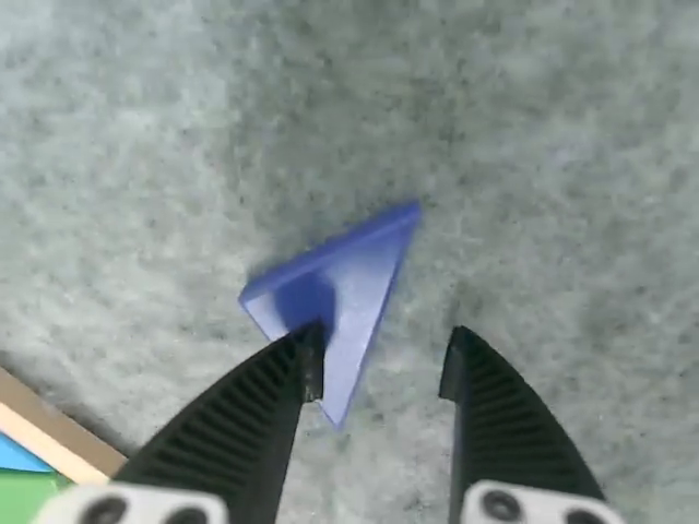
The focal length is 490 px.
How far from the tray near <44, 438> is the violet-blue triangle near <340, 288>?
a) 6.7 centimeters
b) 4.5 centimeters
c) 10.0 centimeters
c)
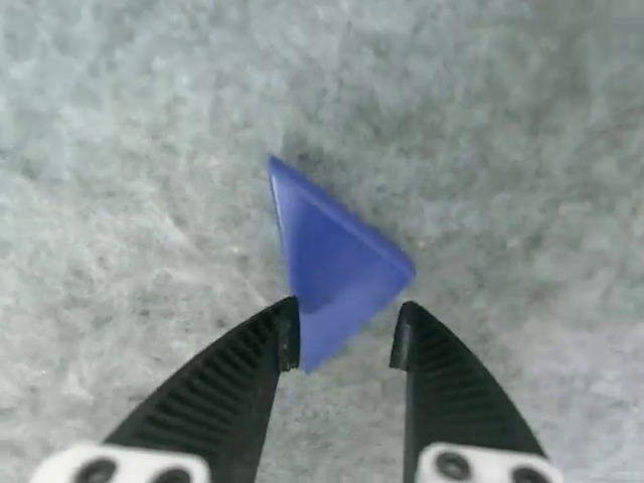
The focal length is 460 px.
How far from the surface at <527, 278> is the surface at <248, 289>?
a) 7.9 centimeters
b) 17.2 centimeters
a)
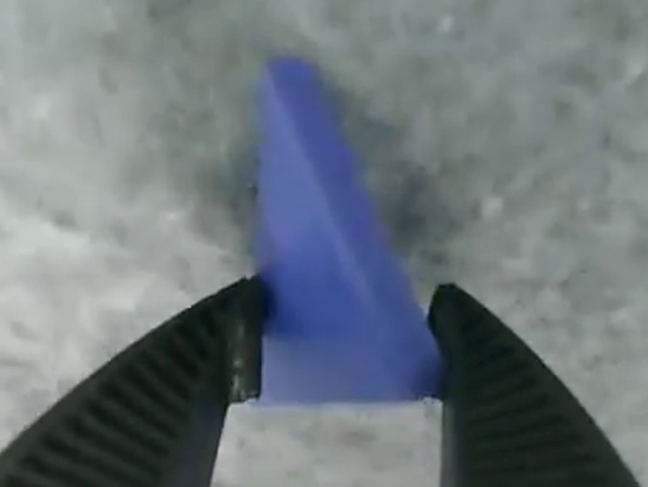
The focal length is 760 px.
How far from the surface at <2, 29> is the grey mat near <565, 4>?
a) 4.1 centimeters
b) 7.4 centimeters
b)
